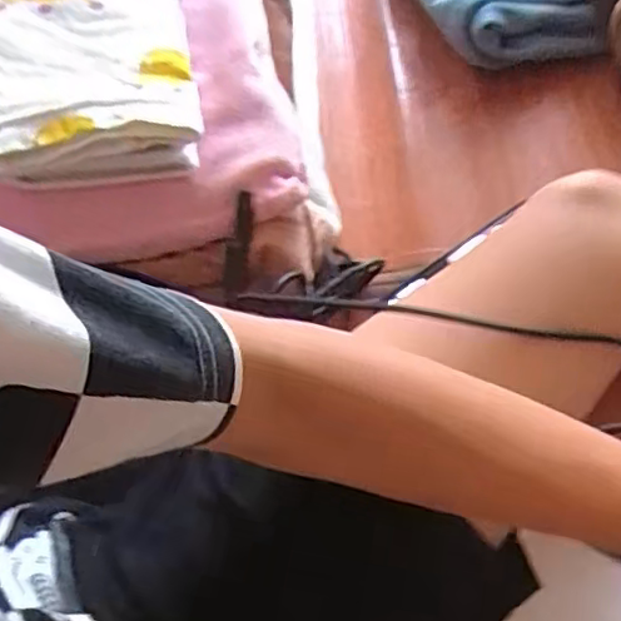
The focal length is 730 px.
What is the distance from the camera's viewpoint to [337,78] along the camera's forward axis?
732 mm

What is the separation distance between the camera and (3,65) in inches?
19.77

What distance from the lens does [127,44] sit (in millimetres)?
510

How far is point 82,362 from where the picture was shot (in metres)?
0.269

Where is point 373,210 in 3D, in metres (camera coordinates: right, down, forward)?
(0.062, -0.087, 0.665)

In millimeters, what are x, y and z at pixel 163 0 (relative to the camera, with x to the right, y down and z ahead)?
(-91, -206, 546)

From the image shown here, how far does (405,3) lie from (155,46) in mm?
342

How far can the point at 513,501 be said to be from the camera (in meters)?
0.319

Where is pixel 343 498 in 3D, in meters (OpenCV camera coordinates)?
(0.021, 0.110, 0.417)

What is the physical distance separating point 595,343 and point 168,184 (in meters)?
0.299

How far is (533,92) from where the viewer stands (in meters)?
0.657

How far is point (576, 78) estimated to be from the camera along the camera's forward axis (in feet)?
2.126

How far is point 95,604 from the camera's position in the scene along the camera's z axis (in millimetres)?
381

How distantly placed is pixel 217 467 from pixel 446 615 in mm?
160

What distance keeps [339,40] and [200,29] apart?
0.216 metres

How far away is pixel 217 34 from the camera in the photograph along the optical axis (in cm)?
57.6

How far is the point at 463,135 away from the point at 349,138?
0.345 feet
